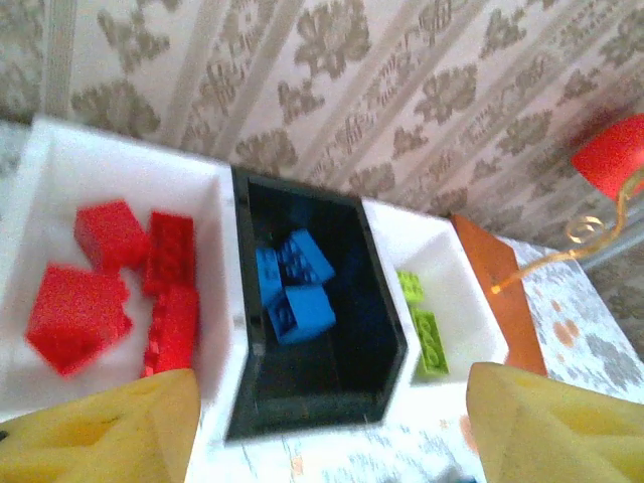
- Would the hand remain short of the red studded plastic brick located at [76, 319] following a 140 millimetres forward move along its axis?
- no
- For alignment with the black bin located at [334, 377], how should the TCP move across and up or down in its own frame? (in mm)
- 5 millimetres right / 170 millimetres down
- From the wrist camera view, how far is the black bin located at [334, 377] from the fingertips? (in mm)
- roughly 242 millimetres
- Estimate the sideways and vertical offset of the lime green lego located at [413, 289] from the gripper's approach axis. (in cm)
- 8.8 centimetres right / 15.0 centimetres down
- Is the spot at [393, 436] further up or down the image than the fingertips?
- down
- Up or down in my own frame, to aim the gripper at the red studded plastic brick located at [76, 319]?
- down
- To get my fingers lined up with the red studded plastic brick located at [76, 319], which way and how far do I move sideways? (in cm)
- 13.1 centimetres left
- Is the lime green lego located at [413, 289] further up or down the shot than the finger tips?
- up
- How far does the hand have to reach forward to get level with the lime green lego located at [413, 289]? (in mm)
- roughly 276 millimetres
